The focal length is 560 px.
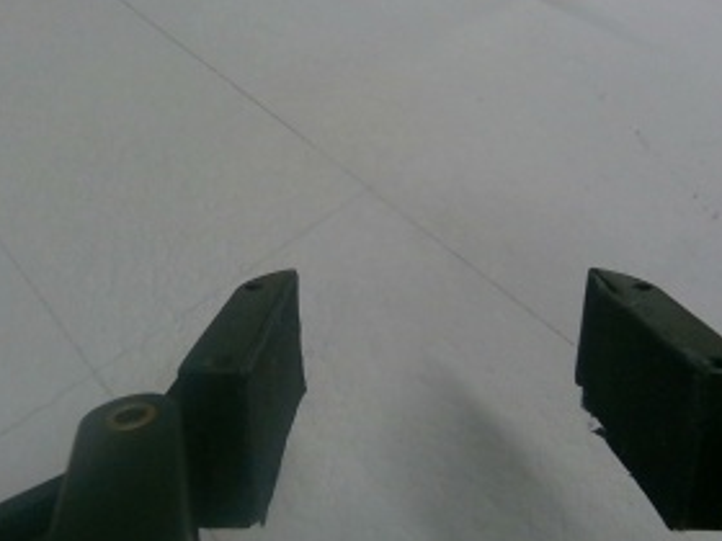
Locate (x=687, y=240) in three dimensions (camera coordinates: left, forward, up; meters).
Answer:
(-0.100, 0.167, 0.009)

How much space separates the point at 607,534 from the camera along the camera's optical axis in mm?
119

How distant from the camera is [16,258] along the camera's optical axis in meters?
0.17

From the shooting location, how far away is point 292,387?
9.5 cm

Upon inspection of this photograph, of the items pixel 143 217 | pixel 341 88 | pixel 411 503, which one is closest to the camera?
pixel 411 503

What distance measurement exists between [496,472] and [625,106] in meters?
0.15

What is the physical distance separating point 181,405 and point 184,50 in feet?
0.64

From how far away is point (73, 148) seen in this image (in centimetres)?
19.4

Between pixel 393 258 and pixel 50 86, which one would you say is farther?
pixel 50 86

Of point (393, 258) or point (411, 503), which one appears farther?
point (393, 258)

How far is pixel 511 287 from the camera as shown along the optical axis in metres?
0.16

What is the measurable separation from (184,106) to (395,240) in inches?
3.82

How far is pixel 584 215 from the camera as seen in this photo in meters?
0.17

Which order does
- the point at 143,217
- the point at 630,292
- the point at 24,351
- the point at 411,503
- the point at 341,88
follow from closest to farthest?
the point at 630,292 → the point at 411,503 → the point at 24,351 → the point at 143,217 → the point at 341,88

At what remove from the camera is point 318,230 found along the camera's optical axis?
6.74 inches

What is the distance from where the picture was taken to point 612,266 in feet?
0.53

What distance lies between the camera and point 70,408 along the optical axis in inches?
5.49

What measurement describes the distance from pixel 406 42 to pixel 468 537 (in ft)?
0.61

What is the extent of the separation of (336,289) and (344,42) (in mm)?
121

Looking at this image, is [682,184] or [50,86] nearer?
[682,184]

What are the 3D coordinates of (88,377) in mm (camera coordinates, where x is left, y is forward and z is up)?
(68, 144, -27)

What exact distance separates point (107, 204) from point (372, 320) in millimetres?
93

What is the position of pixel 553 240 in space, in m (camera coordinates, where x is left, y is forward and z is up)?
(-0.058, 0.167, 0.009)
